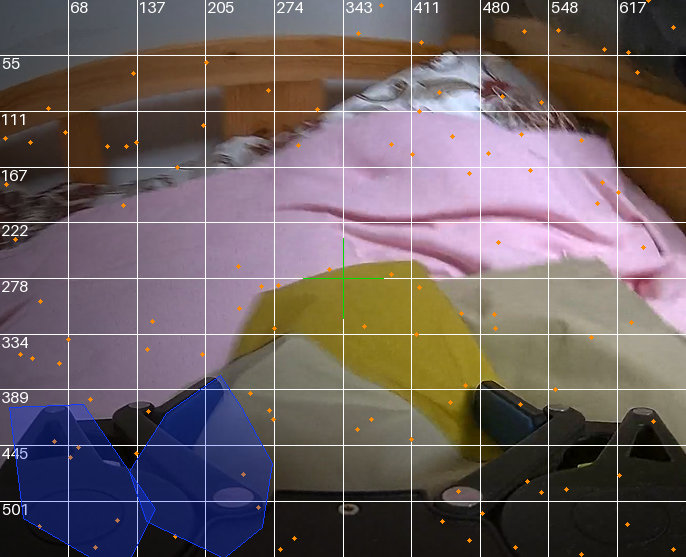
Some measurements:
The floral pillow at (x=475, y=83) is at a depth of 35cm.
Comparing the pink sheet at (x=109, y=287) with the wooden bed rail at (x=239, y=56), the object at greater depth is the wooden bed rail.
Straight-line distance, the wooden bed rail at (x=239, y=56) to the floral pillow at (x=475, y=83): 26cm.
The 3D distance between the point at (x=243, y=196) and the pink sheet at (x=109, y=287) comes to 14cm.
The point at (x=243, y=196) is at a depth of 32cm.
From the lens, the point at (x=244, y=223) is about 29cm away.
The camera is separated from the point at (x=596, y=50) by 32cm.
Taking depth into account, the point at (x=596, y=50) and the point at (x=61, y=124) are 61cm apart.
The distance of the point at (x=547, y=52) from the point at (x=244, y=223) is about 45cm.
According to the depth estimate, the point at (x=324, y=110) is 45cm from the camera.
